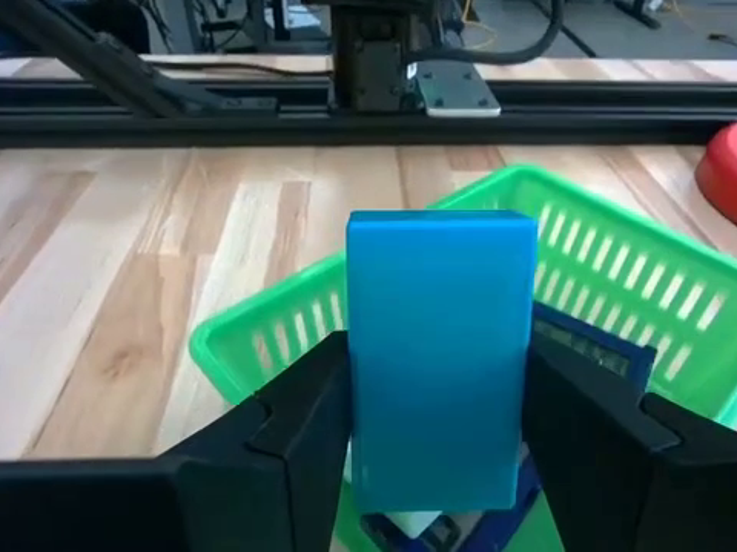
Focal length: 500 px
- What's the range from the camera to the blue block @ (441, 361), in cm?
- 9.9 cm.
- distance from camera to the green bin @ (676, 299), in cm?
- 17.0 cm.
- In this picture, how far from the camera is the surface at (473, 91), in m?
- 0.348 m.
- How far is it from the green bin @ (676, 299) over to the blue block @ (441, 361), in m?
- 0.118 m.
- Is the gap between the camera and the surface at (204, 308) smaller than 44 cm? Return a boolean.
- True
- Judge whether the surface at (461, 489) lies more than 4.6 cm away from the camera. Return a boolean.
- True
